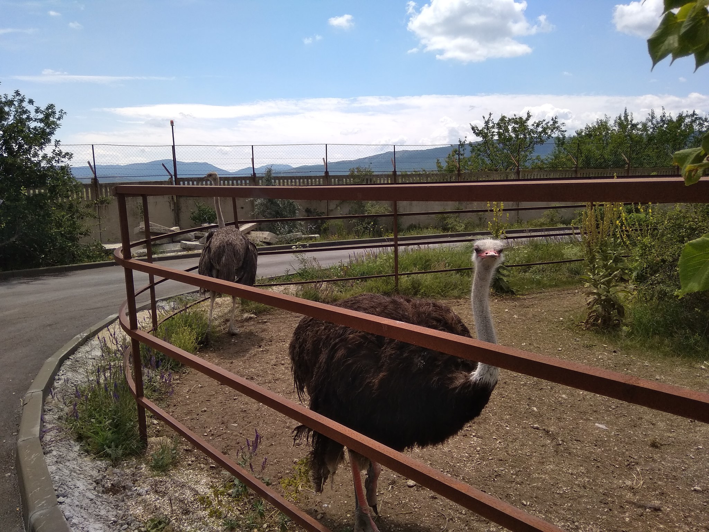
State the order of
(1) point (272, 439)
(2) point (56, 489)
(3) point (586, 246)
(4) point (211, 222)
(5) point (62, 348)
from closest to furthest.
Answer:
(2) point (56, 489)
(1) point (272, 439)
(5) point (62, 348)
(3) point (586, 246)
(4) point (211, 222)

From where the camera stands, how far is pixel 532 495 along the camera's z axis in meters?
2.84

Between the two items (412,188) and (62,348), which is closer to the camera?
(412,188)

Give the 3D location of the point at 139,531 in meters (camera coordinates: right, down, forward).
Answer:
(-1.01, 1.24, 2.46)

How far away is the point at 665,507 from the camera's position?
8.90 ft

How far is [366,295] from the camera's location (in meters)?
2.82

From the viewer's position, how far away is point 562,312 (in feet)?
20.6

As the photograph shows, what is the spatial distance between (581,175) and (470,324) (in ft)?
46.8

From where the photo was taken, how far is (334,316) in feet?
4.99

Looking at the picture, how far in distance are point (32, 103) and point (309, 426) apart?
11.3 meters

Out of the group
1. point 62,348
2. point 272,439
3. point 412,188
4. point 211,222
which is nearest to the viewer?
point 412,188

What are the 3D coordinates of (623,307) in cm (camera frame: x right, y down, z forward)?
(293, 45, 572)

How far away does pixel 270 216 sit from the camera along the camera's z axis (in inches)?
595

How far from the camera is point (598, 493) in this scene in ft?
9.34

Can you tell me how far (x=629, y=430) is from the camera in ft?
11.6

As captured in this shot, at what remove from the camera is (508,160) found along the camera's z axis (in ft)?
78.1

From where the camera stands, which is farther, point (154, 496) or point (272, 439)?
point (272, 439)

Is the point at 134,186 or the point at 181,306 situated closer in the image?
the point at 134,186

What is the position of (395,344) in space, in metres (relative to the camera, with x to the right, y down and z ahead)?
(0.18, 0.35, 2.33)

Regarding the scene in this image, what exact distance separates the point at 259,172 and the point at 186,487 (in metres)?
15.1

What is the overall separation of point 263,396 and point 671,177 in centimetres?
140

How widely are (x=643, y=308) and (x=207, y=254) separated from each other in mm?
4699

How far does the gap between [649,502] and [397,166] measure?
14.8 m
